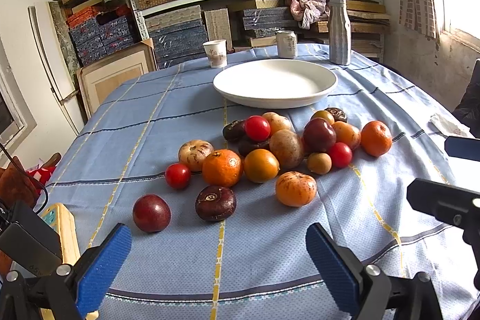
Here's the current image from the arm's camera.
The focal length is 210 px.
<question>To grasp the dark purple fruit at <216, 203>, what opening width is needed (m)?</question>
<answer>approximately 0.041 m</answer>
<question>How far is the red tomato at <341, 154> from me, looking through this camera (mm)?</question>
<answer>approximately 217 mm</answer>
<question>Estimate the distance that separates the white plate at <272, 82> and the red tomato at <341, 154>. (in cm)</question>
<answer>approximately 28.2 cm</answer>
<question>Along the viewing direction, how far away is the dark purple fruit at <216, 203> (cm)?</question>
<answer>approximately 20.7 cm</answer>
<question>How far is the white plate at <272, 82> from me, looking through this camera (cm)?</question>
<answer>approximately 43.9 cm</answer>
